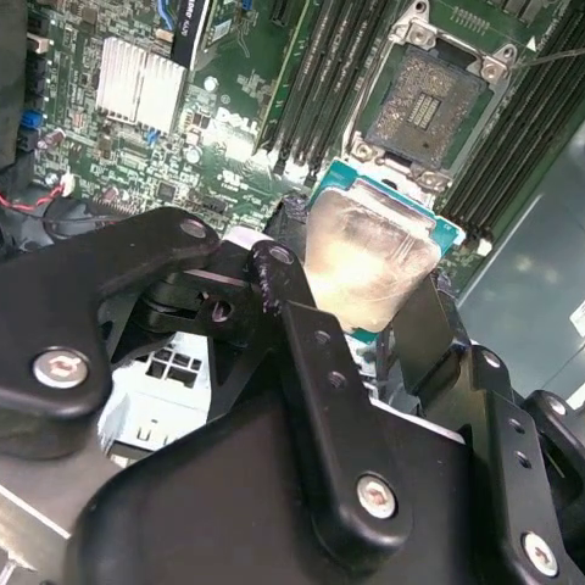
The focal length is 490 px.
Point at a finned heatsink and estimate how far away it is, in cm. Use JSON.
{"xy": [139, 90], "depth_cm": 27.6}
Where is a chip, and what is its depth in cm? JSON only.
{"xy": [434, 94], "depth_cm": 27.8}
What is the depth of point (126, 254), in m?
0.09
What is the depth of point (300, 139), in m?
0.29
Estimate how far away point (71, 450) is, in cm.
6.1
